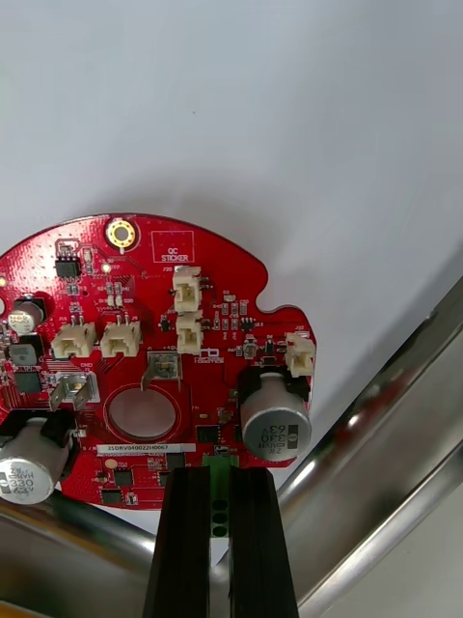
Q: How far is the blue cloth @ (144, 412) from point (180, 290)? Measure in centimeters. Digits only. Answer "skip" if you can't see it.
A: skip
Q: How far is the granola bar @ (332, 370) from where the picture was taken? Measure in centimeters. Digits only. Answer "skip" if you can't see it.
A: skip
Q: What is the depth value of the round red circuit board @ (145, 356)? Measure in centimeters. Digits only. Answer "skip" if you can't see it.
A: 10.6
